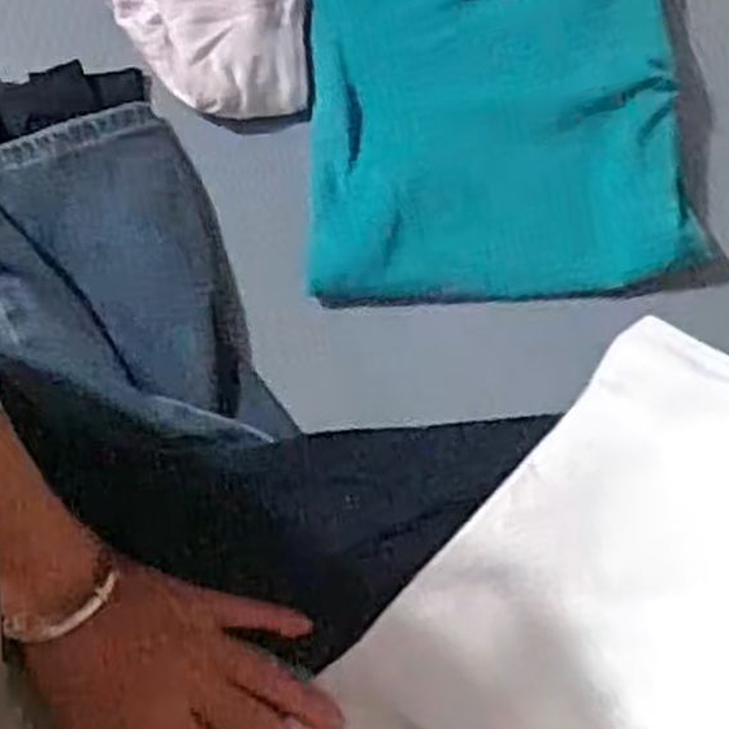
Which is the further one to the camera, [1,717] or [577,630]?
[577,630]

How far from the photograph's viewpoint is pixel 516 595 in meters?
0.52

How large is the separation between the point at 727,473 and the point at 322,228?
24.4cm

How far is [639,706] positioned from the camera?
1.646ft

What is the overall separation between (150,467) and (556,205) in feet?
0.90

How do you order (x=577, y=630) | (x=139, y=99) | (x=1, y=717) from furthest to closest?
1. (x=139, y=99)
2. (x=577, y=630)
3. (x=1, y=717)

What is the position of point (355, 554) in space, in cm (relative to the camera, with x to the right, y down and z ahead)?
(-0.6, 9.2, 52.4)

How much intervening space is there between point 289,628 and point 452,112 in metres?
0.30

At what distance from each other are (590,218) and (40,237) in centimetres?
30.9

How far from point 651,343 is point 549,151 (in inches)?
4.99

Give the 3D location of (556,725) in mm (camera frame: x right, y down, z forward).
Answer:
(86, 162, 502)

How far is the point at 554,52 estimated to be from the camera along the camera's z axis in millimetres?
609

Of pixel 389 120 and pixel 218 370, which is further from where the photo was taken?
pixel 389 120

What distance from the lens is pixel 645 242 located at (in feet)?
1.94

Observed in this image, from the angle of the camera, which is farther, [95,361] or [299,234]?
[299,234]

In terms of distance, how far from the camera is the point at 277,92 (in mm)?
589

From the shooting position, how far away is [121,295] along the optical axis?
536mm

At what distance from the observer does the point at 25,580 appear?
48.3 cm

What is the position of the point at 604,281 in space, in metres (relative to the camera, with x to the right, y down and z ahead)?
(0.135, -0.050, 0.596)

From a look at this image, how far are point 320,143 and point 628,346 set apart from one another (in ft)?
0.68

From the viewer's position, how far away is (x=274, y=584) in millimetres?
520

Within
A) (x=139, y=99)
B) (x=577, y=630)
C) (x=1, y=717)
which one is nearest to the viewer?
(x=1, y=717)

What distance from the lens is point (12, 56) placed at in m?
0.60
